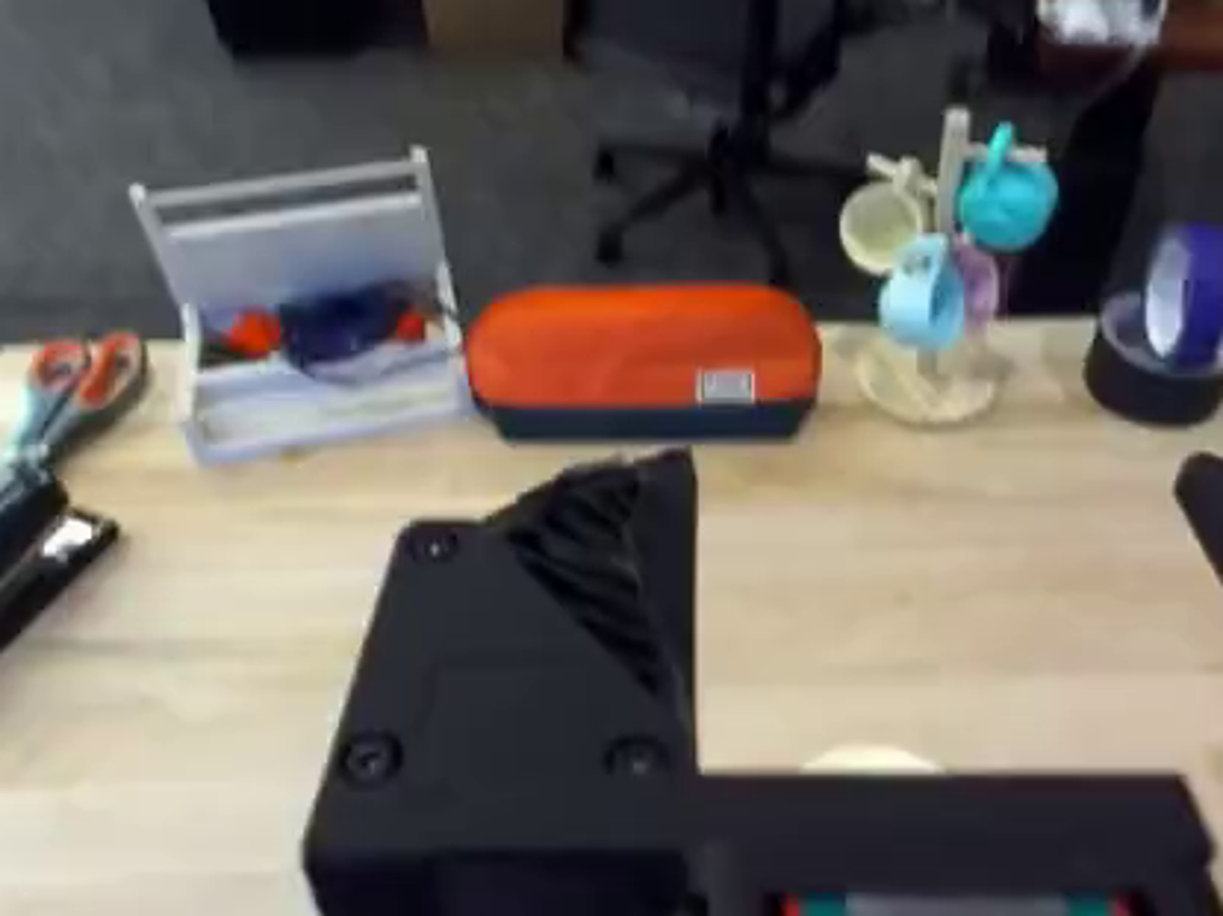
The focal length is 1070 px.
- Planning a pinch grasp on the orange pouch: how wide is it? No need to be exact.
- Just about 0.10 m.
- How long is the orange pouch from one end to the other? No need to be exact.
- Probably 0.23 m.
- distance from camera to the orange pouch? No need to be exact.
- Estimated at 0.69 m.
